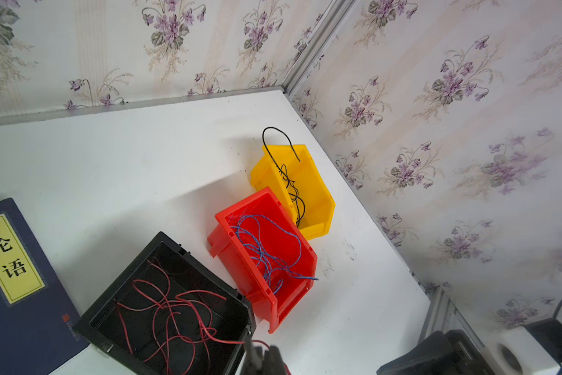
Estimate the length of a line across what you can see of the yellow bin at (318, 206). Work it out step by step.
Physical size ≈ 19.2 cm
Edges: (261, 149), (332, 218)
Apparent size = √((332 − 261)² + (218 − 149)²) = 99 px
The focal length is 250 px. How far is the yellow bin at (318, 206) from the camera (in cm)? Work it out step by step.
Depth = focal length × physical size ÷ apparent size = 250 × 19.2 ÷ 99 = 48.5 cm
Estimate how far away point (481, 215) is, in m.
0.62
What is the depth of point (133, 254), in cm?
34.2
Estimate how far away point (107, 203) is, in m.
0.35
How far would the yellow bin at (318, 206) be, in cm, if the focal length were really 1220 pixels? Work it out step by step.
Depth = focal length × physical size ÷ apparent size = 1220 × 19.2 ÷ 99 = 236.6 cm
